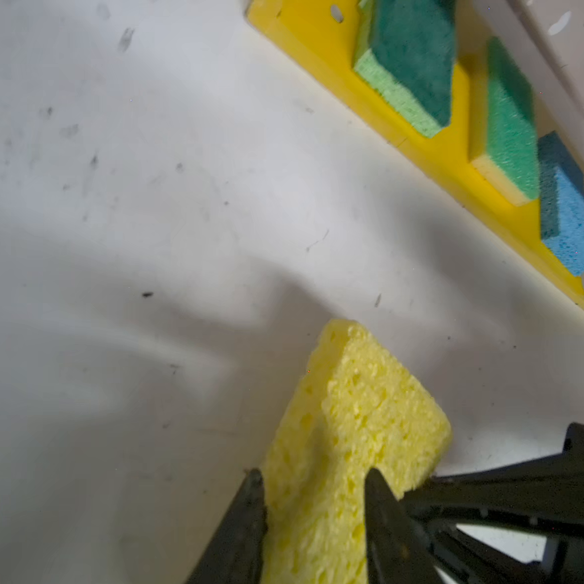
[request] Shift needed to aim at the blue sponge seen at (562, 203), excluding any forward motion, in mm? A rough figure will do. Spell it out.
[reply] two hundred thirty-nine millimetres right; fourteen millimetres up
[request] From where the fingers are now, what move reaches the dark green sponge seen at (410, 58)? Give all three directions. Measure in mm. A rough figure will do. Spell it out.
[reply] fifty-six millimetres right; one hundred thirteen millimetres up; one hundred sixty-seven millimetres forward
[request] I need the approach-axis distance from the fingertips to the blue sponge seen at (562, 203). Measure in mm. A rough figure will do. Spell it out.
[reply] two hundred fifty-nine millimetres
